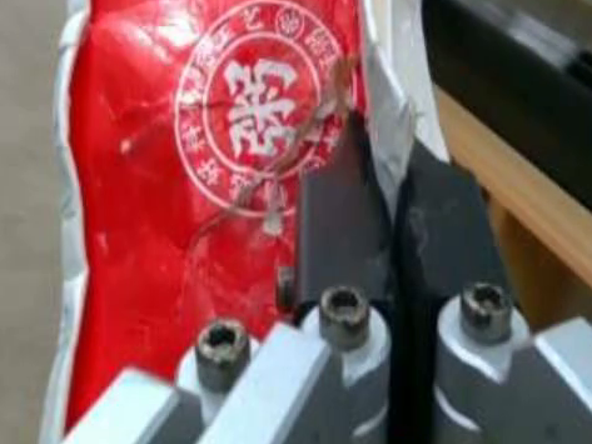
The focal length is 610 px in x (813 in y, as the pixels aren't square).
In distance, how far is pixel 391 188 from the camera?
0.114m

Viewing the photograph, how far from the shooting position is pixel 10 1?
1.850 meters

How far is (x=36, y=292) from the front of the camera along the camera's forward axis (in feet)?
3.247

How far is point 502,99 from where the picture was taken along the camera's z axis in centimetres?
141.6

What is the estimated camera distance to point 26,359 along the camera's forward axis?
2.887ft

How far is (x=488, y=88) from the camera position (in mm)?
1453

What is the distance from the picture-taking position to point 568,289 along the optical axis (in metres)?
1.185

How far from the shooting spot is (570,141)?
50.11 inches
